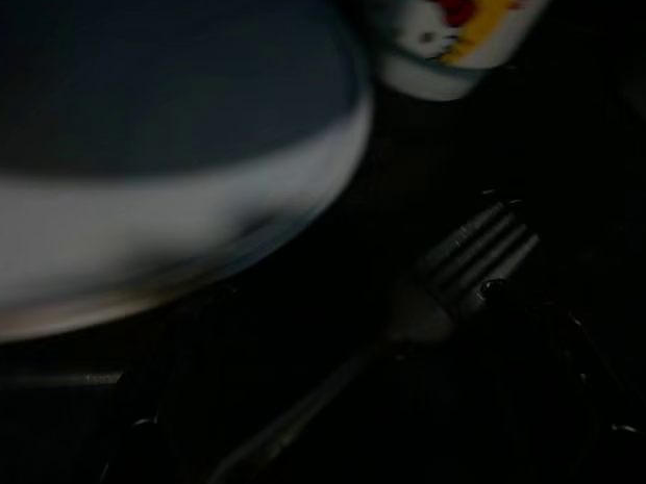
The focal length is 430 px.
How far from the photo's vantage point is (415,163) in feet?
0.554

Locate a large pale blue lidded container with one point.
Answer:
[169,146]

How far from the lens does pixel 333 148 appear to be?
0.147 m

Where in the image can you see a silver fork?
[451,283]

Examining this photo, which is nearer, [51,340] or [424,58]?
[51,340]

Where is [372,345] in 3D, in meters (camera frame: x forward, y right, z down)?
(0.137, 0.016, 0.034)

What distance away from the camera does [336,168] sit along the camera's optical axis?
16.7 cm

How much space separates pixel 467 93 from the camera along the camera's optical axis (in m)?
0.193

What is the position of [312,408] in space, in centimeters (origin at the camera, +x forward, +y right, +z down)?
(12.1, -0.3, 4.8)

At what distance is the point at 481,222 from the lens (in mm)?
161

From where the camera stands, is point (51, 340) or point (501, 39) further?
point (501, 39)

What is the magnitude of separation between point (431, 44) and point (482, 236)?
81 mm

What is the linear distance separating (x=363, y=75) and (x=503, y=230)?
8.2cm

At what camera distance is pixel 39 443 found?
0.101 meters

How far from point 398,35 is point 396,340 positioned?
122 millimetres

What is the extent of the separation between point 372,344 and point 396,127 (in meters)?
0.091

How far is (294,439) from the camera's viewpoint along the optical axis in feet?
0.378

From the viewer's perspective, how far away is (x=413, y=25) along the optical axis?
16.5 centimetres

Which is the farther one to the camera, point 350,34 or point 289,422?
point 350,34
